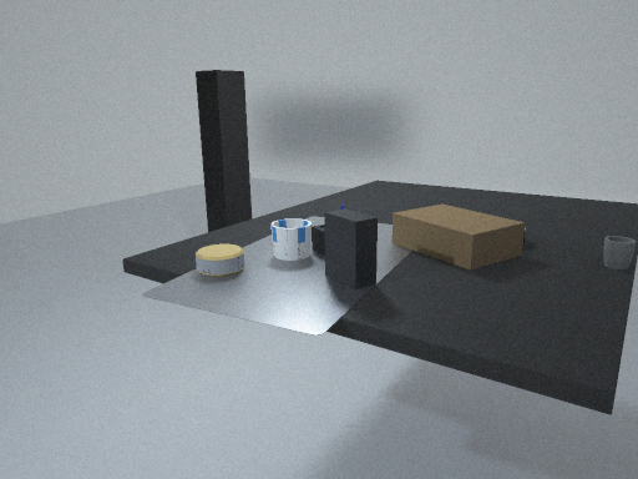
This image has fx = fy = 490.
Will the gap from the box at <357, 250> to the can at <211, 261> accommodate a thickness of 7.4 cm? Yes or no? Yes.
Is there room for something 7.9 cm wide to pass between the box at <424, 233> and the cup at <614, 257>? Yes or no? Yes.
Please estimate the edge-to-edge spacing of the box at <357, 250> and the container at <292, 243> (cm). 9.4 cm.
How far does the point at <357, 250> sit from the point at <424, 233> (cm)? 22.8 cm.
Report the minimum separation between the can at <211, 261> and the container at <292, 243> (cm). 6.5 cm.
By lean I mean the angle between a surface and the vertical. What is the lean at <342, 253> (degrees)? 0 degrees.
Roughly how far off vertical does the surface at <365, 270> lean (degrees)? 0 degrees.
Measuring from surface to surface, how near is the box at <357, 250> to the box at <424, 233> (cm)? 17.4 cm.
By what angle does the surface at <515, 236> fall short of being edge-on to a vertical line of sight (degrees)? 0 degrees.
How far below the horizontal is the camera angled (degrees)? 16 degrees.
